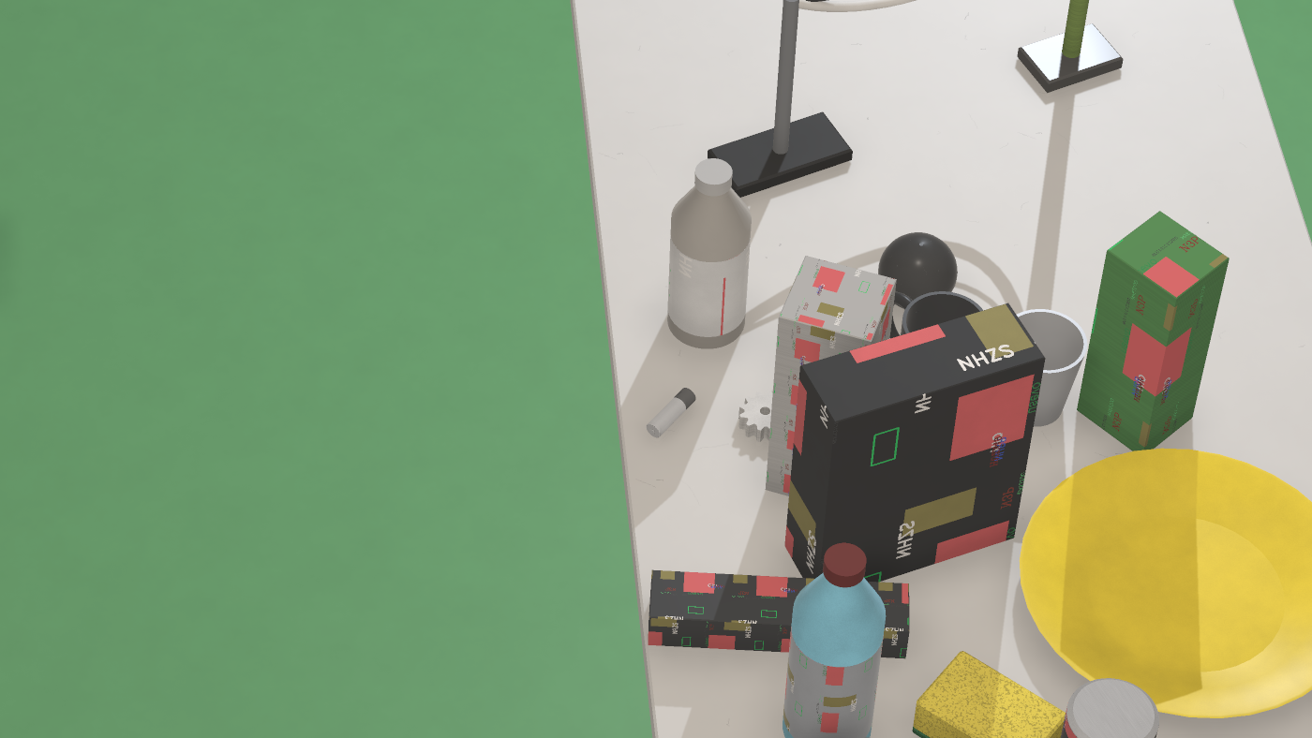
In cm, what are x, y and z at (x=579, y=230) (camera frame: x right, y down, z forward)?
(-9.6, -17.4, 393.0)

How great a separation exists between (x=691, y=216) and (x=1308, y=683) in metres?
0.609

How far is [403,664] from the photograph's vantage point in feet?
11.405

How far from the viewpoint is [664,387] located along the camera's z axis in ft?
8.455

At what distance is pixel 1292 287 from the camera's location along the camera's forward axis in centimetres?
266.9

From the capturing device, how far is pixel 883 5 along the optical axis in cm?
266.8

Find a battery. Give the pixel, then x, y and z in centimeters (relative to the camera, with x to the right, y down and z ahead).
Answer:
(670, 412), at (1.2, 3.6, 254.1)

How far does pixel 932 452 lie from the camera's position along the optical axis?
7.703ft

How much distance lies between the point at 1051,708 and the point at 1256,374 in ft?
1.405

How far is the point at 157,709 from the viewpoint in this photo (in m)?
3.428

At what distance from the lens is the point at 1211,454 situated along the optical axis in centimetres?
251.3

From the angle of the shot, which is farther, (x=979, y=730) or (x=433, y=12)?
(x=433, y=12)

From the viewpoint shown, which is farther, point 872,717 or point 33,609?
point 33,609

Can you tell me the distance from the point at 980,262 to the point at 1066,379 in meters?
0.205

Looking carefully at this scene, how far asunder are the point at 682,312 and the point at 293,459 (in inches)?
46.68

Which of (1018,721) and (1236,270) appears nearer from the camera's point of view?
(1018,721)

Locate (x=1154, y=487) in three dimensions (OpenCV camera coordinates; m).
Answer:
(0.400, 0.095, 2.502)

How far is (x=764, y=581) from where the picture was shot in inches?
94.46
